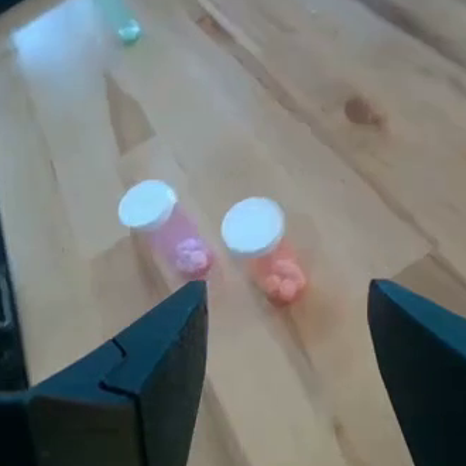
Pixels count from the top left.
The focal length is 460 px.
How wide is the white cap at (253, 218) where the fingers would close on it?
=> To fit around the white cap at (253, 218), the fingers should spread 2.7 cm.
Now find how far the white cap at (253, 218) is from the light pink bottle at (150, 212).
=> The vector from the light pink bottle at (150, 212) to the white cap at (253, 218) has a length of 5.2 cm.
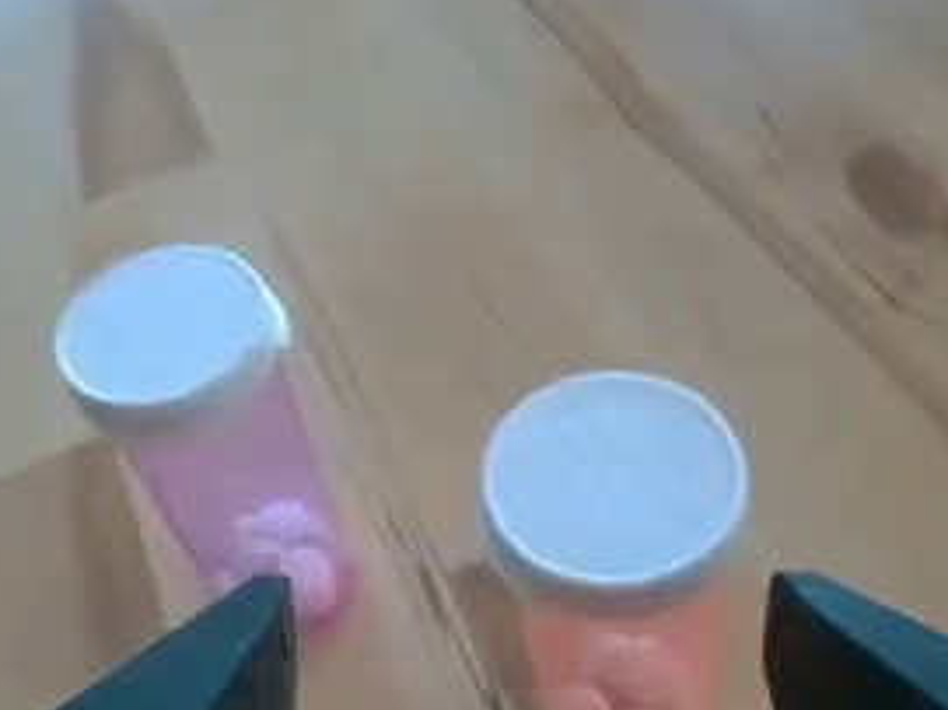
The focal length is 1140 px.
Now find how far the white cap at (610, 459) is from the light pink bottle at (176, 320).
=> The vector from the light pink bottle at (176, 320) to the white cap at (610, 459) has a length of 5.5 cm.
